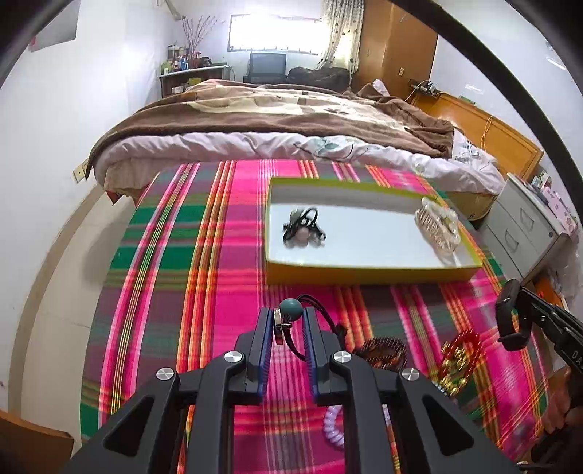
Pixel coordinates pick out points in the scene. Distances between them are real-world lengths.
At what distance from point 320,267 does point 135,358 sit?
0.183m

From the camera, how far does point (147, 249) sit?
223 mm

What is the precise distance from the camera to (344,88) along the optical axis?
1.952m

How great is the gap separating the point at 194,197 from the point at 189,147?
38.2 cm

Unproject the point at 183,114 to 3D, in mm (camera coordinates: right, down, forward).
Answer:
(-396, -526, 649)

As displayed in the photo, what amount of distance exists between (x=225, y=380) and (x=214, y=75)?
2692mm

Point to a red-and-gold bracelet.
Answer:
(459, 357)

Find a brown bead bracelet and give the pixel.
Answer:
(383, 350)

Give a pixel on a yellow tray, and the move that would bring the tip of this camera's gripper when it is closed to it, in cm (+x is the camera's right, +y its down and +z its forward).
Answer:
[364, 272], offset (7.0, -1.9, 6.8)

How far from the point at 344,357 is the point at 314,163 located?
37.9 centimetres

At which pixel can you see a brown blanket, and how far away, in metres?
[284,117], 0.752 metres

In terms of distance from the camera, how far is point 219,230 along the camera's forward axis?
0.835ft

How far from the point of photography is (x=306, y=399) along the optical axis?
5.69 inches

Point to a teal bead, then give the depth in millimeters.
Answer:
[292,309], 119 millimeters

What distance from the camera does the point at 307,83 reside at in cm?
183.4

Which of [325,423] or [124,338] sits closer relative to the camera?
[325,423]

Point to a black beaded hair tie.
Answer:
(302,230)

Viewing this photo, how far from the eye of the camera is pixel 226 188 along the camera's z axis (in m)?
0.314

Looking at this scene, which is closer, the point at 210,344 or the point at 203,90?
the point at 210,344

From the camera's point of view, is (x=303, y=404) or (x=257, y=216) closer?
(x=303, y=404)

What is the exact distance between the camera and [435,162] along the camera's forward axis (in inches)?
27.94

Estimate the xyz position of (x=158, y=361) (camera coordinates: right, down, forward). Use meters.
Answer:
(-0.108, 0.088, 0.148)

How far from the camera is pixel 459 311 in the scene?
0.206 m
